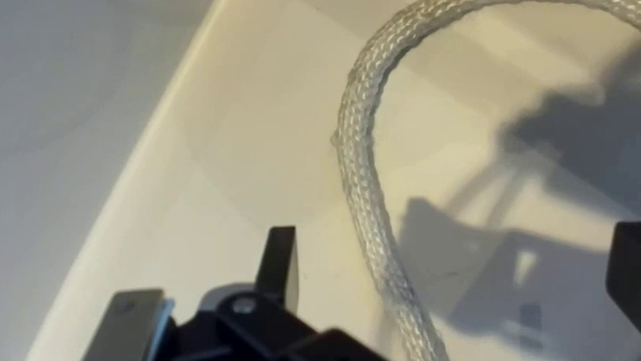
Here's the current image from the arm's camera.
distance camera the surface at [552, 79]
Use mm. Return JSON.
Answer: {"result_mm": 232}
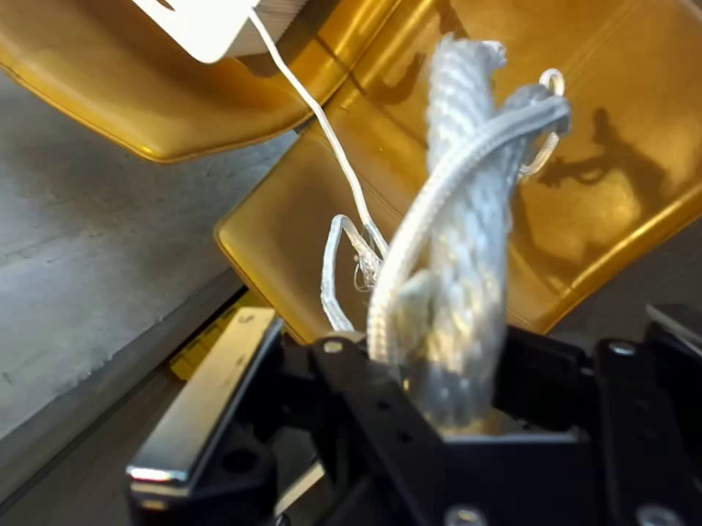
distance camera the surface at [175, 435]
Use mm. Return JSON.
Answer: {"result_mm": 94}
